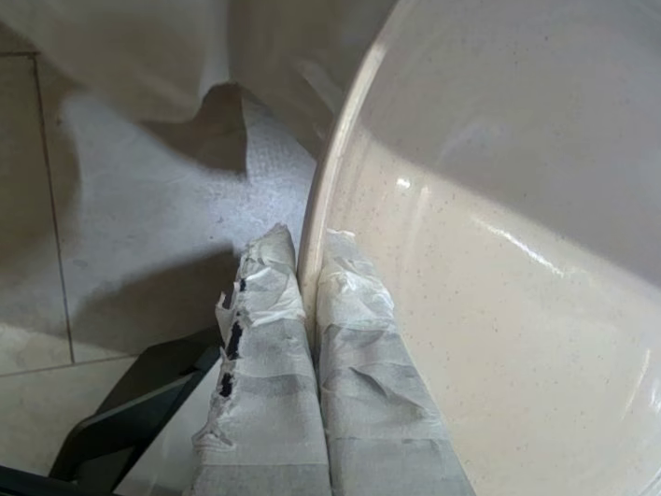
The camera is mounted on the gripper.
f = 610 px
Which is the closer of the two, the point at [55, 148] or the plate at [588, 271]?
[A] the plate at [588, 271]
[B] the point at [55, 148]
=> [A] the plate at [588, 271]
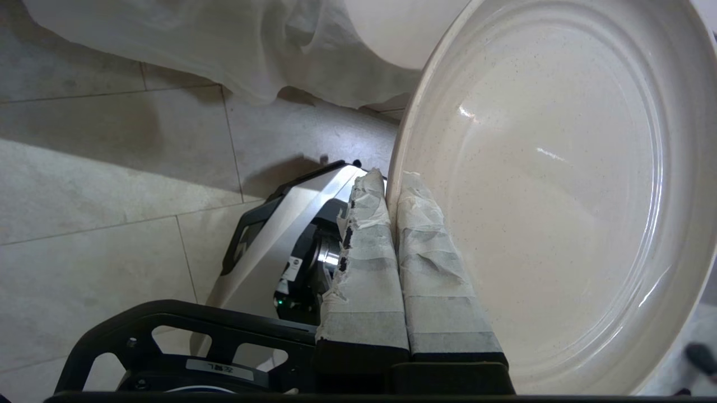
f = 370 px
Which is the closer of the two, the draped white cloth at [224, 50] or the point at [163, 189]?
[A] the draped white cloth at [224, 50]
[B] the point at [163, 189]
=> [A] the draped white cloth at [224, 50]
